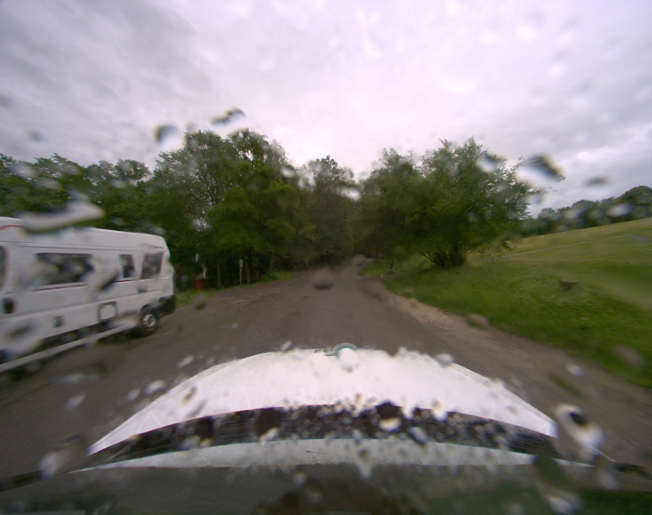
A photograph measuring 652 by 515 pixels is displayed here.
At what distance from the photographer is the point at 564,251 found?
13.4 metres

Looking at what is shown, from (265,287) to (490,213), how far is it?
13.0m

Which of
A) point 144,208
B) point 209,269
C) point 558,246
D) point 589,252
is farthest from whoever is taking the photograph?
point 209,269

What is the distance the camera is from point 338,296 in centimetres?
978

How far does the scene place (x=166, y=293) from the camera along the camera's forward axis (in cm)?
632

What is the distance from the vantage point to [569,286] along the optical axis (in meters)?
5.68

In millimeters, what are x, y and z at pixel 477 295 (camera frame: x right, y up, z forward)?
(4623, -1240, 7701)

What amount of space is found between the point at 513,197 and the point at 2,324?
14842 millimetres

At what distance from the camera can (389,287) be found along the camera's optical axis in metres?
12.9

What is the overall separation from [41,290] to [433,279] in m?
11.7

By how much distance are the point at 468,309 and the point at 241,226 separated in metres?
17.4

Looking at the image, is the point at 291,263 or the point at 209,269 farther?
the point at 291,263

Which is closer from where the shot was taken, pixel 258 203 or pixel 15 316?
pixel 15 316

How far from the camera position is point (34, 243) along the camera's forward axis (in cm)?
371

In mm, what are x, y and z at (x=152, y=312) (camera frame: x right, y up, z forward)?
(-4265, -1332, 5851)

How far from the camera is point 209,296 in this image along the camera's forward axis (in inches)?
518

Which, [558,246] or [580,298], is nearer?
[580,298]

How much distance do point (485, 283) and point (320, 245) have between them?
3086cm

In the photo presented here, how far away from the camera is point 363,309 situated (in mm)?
7188

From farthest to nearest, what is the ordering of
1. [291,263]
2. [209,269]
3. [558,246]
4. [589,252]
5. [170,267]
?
1. [291,263]
2. [209,269]
3. [558,246]
4. [589,252]
5. [170,267]

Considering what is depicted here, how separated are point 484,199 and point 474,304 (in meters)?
5.48

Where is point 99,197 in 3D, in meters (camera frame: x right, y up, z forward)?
(-24.73, 6.20, 26.10)

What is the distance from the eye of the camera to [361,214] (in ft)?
49.8
